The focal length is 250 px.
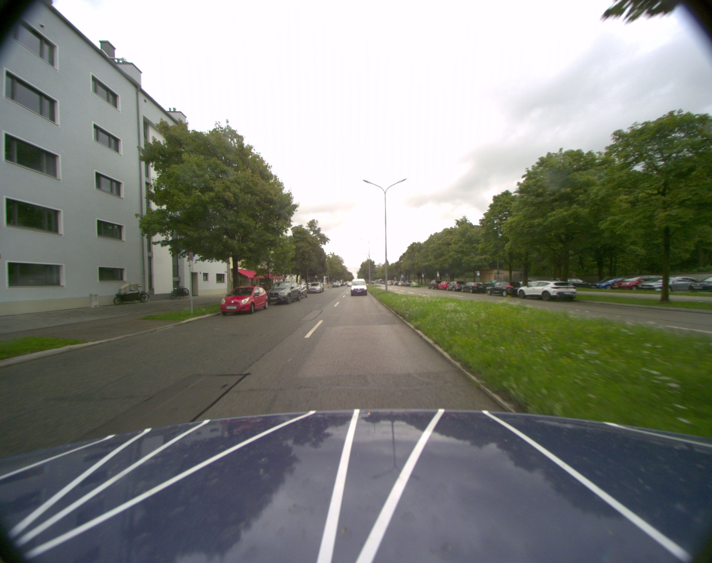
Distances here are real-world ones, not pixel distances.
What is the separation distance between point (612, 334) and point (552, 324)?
116 centimetres

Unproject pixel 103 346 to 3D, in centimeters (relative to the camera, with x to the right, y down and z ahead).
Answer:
(-750, 182, 739)

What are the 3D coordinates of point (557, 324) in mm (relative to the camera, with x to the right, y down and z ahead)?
(5648, 1134, 7064)

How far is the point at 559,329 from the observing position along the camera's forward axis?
21.5ft

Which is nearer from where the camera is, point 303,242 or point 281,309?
point 281,309

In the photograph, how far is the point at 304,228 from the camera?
43411mm

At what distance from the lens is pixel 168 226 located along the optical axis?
13957 mm

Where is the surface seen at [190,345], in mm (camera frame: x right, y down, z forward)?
(-4742, 1741, 7087)

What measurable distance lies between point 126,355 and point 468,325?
8932 millimetres

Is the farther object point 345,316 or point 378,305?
point 378,305

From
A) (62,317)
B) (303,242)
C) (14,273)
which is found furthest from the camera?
(303,242)

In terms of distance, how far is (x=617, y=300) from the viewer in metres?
17.7

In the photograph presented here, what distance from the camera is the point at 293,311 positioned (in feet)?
48.3

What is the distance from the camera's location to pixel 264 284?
4323cm

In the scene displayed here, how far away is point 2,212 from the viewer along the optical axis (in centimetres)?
1096

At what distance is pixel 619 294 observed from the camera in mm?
22696

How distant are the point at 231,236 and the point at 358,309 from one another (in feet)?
33.3

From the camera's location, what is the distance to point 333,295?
29511 mm

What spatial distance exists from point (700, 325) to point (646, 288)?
18035 mm

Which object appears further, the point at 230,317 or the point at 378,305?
the point at 378,305

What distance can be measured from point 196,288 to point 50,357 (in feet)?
68.1

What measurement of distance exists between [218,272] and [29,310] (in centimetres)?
1718

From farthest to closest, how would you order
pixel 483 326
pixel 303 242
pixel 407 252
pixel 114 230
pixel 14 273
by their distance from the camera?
1. pixel 407 252
2. pixel 303 242
3. pixel 114 230
4. pixel 14 273
5. pixel 483 326
